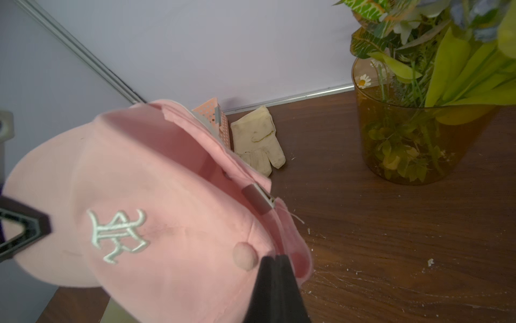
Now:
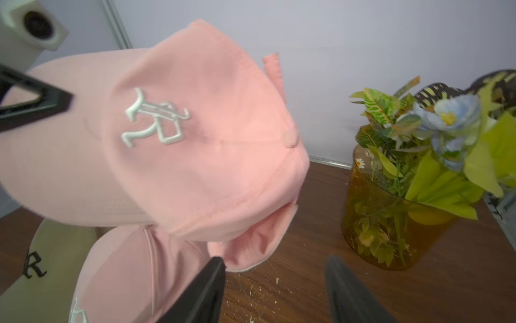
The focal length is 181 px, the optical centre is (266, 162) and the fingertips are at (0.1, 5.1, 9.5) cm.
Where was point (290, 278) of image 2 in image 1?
[320, 224]
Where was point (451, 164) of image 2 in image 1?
[485, 34]
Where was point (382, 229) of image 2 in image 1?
[409, 144]
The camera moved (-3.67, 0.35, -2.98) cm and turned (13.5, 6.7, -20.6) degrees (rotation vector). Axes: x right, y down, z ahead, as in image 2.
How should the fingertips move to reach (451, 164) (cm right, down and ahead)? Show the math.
In image 1: (485, 34)
Lens distortion: small
Corrected for the turn = (485, 34) rotated by (-13.5, -6.7, 20.6) degrees = (444, 162)
Shift in x = 444 - 451 = -7 px, too small to triangulate
Estimated depth ≈ 18.4 cm
Right of the camera = (x - centre x) * depth / focal length = (451 - 266) * 18.4 / 181 = 18.8 cm
Down from the camera = (y - centre y) * depth / focal length = (164 - 162) * 18.4 / 181 = 0.2 cm
Offset = (right, down, depth) - fingertips = (18.8, 0.2, 18.4) - (0.1, 5.1, 9.5) = (18.7, -4.9, 8.9) cm
Is that point where the fingertips would close? no
